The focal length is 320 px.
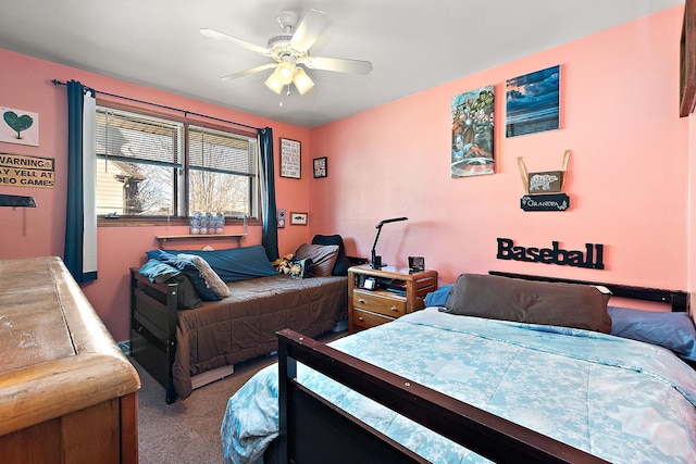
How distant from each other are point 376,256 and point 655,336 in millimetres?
1998

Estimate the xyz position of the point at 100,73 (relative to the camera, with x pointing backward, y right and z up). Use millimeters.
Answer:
(-2746, -2095, 1344)

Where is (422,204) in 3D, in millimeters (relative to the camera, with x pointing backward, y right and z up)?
(-3184, 731, 267)

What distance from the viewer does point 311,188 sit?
4.36 meters

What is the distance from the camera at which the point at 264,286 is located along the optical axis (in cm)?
304

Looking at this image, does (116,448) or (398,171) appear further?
(398,171)

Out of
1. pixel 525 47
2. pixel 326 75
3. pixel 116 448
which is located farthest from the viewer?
pixel 326 75

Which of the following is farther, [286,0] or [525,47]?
[525,47]

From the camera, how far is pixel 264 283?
3.21 metres

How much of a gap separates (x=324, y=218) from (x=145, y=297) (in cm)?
222

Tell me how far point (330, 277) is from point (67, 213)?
231 cm

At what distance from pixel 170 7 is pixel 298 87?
2.78 ft

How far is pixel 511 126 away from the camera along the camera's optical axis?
8.44ft

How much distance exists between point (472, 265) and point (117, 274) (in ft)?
10.3

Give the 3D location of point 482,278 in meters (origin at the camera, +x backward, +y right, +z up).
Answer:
(-2.16, 0.90, -0.31)

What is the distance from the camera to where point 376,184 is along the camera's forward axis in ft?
11.8

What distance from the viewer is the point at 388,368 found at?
1.37m

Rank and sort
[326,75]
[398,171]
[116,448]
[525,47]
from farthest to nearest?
[398,171], [326,75], [525,47], [116,448]

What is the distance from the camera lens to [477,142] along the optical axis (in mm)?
2738

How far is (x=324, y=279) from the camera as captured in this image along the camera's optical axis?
335 centimetres

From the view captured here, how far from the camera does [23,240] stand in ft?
8.11

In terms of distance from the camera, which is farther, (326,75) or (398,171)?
(398,171)

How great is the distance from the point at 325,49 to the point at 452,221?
1.77 meters
